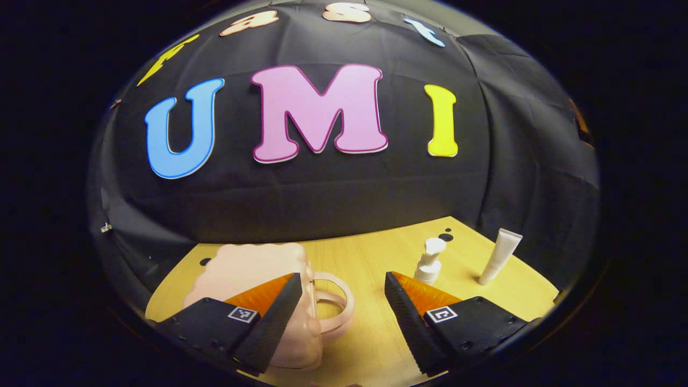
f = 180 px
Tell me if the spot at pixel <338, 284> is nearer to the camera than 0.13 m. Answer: No
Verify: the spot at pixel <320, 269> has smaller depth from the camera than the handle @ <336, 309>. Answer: No
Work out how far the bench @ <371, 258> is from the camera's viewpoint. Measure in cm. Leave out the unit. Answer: 47.1
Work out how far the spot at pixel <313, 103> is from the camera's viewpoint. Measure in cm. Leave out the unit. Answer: 38.2
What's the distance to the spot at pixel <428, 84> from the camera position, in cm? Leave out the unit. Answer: 43.8
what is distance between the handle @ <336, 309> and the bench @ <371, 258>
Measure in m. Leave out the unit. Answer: 0.212
